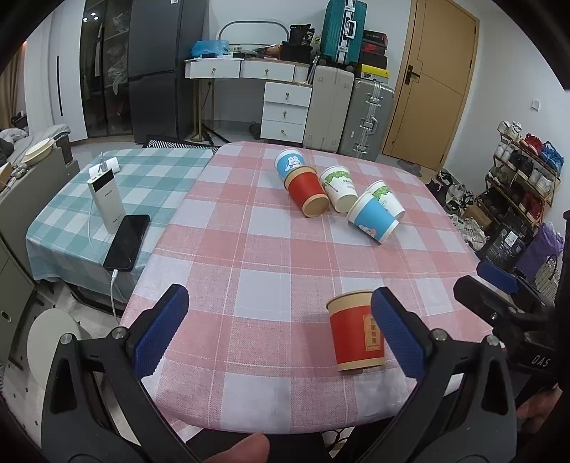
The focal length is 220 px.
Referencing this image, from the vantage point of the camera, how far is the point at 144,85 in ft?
4.218

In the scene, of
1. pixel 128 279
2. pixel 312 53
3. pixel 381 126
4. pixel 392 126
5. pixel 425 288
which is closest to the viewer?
pixel 425 288

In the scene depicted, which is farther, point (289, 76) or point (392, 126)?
point (392, 126)

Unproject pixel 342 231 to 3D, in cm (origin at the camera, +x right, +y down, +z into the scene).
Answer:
(11.9, 1.0, 39.7)

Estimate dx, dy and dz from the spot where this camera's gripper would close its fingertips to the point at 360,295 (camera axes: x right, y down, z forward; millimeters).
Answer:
(87, 40, 85)

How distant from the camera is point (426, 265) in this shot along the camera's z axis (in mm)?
356

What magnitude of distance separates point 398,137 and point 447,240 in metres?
2.102

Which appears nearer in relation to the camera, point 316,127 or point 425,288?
point 425,288

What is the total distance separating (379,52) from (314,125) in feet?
2.980

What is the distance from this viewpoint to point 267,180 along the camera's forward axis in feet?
1.635

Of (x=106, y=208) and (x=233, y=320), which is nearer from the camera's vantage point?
(x=233, y=320)

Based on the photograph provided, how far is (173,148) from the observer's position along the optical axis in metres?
0.788

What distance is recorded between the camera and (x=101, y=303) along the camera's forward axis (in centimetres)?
58.3

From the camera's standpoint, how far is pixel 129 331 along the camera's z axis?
6.4 centimetres

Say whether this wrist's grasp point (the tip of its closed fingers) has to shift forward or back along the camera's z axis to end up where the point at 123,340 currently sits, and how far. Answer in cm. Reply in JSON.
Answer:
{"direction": "back", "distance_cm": 7.2}

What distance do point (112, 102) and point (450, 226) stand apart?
261.6cm

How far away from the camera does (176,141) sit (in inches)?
63.99

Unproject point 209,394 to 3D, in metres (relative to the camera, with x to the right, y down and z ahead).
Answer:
(-0.074, 0.179, 0.174)

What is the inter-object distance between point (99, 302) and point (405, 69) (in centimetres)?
286.8

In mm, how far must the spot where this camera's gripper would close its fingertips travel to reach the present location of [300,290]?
175

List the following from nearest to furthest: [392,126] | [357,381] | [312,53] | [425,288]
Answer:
[357,381] < [425,288] < [312,53] < [392,126]

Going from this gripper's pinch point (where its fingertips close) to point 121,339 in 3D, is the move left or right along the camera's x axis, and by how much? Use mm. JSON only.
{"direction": "left", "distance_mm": 59}

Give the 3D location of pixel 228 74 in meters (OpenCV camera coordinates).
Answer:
(-0.371, -1.106, 1.291)

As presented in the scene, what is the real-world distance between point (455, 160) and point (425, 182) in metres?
0.861

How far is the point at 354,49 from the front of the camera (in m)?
1.177

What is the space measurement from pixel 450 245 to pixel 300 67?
1534 mm

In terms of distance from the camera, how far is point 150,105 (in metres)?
1.416
